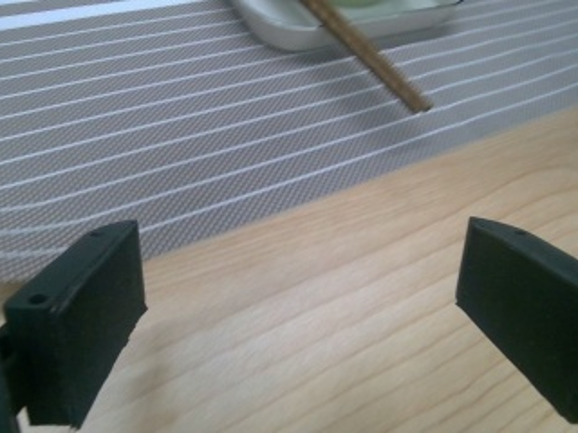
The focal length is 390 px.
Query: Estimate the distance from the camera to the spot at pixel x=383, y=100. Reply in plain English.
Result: It's roughly 0.211 m from the lens.
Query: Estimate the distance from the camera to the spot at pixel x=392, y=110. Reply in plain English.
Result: It's roughly 0.208 m from the lens.
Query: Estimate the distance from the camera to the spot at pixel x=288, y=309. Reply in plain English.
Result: It's roughly 0.140 m from the lens.
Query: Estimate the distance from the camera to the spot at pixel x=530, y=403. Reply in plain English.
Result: It's roughly 0.139 m from the lens.
